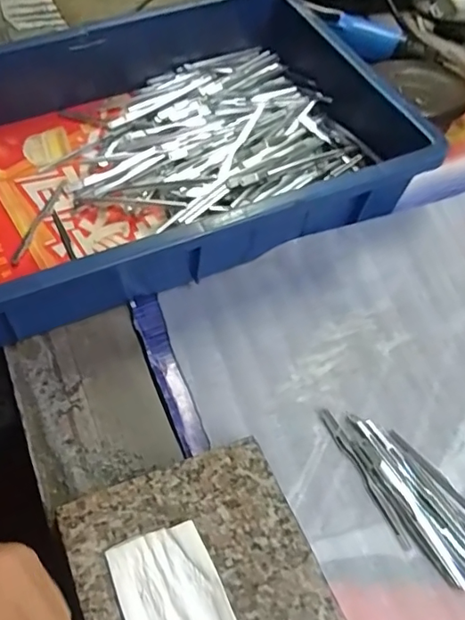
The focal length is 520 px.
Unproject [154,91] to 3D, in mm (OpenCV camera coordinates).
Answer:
(-88, -223, 560)

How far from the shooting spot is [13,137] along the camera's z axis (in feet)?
1.694

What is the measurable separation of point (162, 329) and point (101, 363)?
0.183 ft

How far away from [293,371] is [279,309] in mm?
55

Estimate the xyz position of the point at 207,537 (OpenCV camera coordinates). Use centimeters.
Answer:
(-1.7, 13.7, 29.2)

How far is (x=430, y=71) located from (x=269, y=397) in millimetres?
420

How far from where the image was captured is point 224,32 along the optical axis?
22.79 inches

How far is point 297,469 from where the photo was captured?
0.353 meters

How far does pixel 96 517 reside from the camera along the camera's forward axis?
0.952ft

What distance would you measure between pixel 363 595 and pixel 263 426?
0.120 metres

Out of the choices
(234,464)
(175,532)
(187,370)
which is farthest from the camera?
(187,370)

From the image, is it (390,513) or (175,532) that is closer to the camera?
(175,532)

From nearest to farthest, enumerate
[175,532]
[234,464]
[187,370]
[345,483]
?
[175,532] < [234,464] < [345,483] < [187,370]

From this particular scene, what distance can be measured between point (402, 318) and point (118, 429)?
241 mm

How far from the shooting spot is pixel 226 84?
1.836 ft

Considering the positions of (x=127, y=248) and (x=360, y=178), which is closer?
(x=127, y=248)

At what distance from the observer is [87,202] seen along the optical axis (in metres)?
0.466

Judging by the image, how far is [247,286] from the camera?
1.427ft

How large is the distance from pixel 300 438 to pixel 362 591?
0.101 meters

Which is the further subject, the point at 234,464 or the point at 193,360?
the point at 193,360

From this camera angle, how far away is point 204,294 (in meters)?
0.428

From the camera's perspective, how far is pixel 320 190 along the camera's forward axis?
406 millimetres

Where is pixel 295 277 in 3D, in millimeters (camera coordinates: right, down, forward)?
(47, -22, 442)
